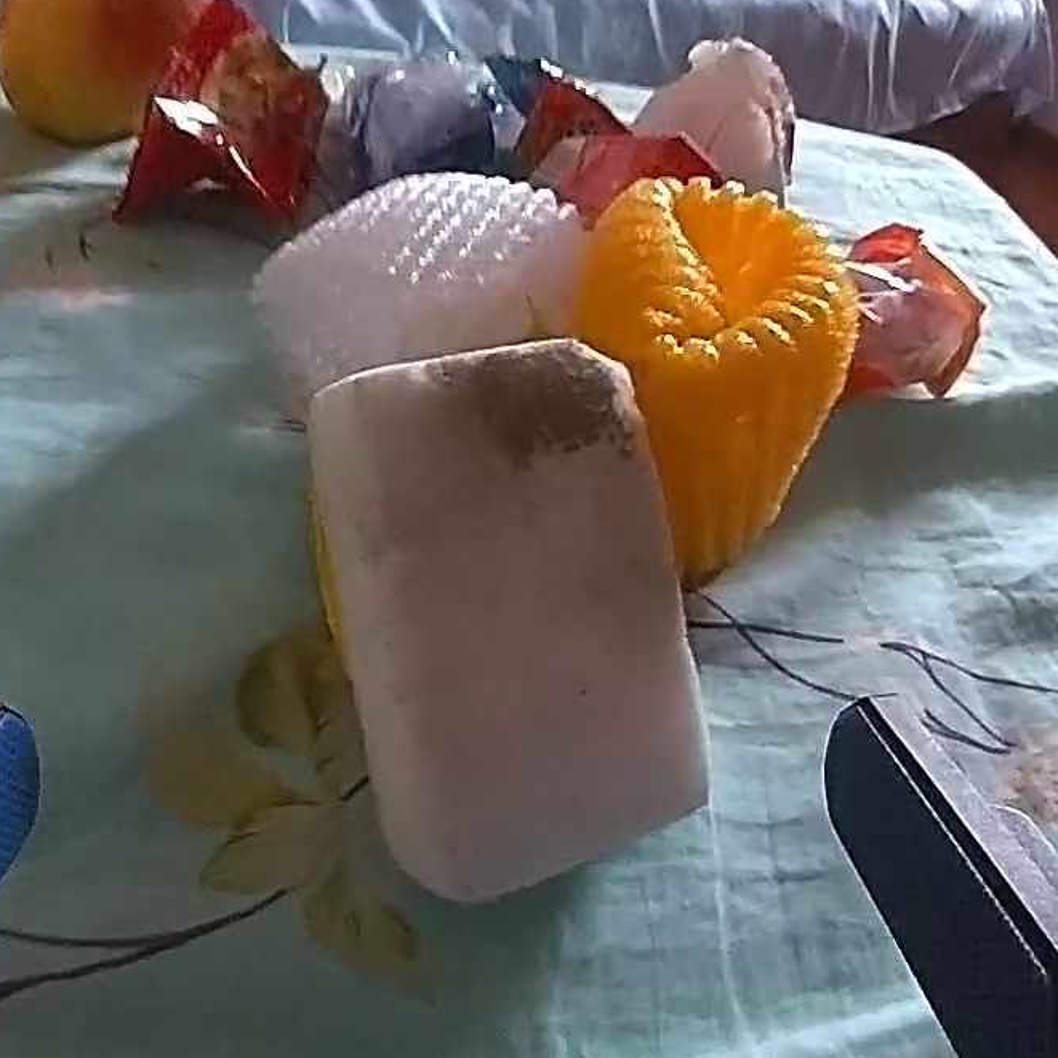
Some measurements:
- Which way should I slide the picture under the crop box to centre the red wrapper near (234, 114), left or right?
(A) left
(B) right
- B
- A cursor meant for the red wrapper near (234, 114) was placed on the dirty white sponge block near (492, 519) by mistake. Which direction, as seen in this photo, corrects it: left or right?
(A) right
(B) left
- B
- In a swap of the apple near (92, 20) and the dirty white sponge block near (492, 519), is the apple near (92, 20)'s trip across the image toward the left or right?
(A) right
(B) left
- A
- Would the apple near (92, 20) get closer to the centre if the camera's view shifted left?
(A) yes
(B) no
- A
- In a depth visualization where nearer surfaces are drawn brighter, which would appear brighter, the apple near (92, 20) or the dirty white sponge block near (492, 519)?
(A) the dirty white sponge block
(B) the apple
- A
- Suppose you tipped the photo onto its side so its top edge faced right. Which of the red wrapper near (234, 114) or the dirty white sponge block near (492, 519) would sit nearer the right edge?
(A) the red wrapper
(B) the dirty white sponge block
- A
